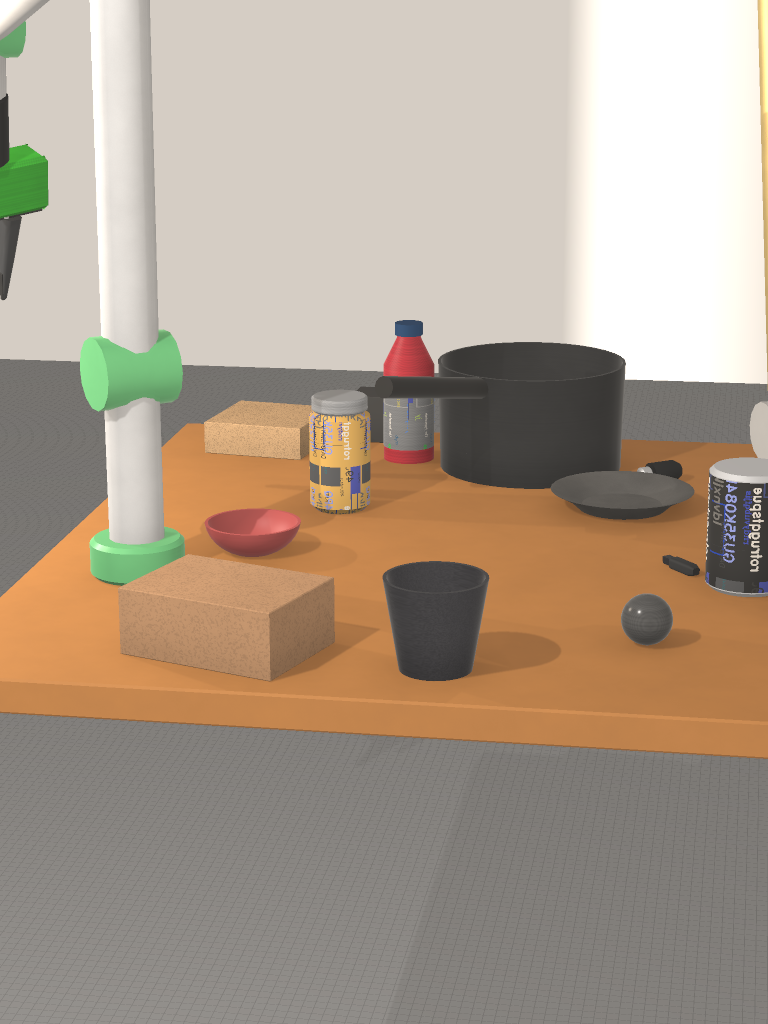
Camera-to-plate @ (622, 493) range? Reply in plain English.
Depth: 2.26 m.

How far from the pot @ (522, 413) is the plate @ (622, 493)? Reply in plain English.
Just about 0.13 m.

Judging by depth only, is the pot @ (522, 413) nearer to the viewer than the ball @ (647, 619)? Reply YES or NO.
NO

